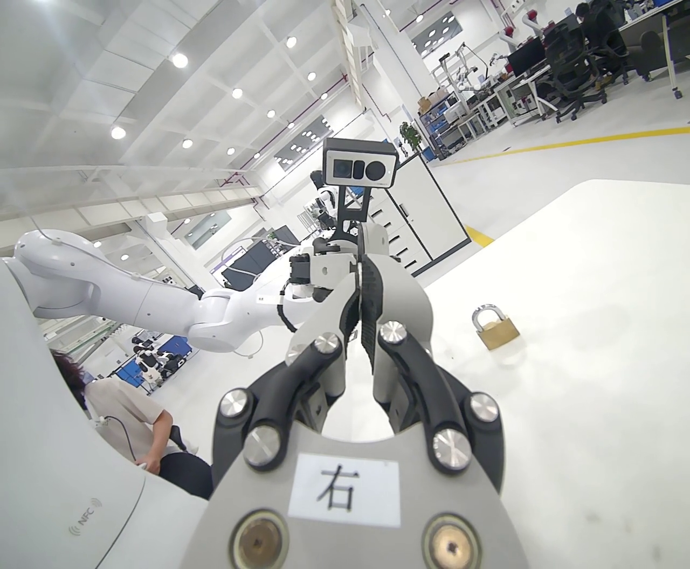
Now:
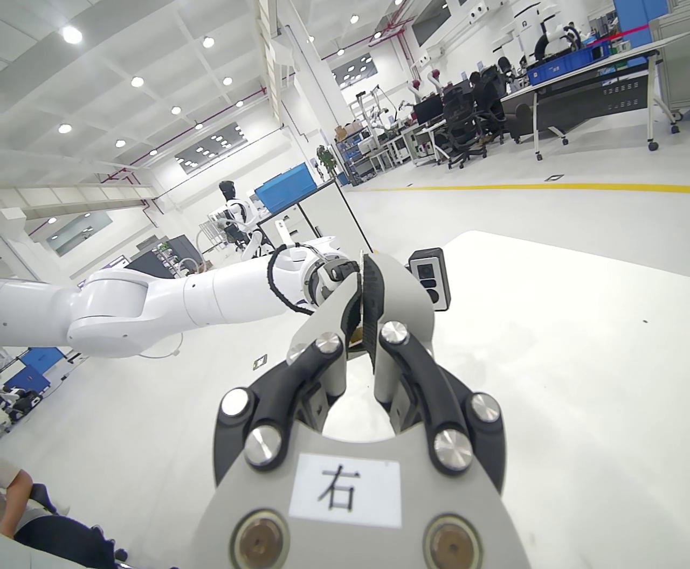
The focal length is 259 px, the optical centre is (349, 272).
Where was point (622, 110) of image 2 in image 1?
out of view
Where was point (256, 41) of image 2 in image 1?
[334, 29]
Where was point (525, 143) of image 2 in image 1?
[658, 79]
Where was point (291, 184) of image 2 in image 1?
hidden
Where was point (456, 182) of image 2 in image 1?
[566, 138]
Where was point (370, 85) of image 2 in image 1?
[455, 45]
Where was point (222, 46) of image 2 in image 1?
[304, 42]
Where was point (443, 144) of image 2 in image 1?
[548, 94]
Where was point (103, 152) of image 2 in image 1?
[218, 160]
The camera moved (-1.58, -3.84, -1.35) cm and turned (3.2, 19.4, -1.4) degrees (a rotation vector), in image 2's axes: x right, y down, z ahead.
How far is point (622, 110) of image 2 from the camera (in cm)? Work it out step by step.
Same point in image 1: out of view, so can't triangulate
Depth by eye ≈ 198.0 cm
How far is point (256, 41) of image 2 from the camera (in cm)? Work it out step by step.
Same point in image 1: (334, 29)
Lens distortion: too large to triangulate
Depth by eye ≈ 441.0 cm
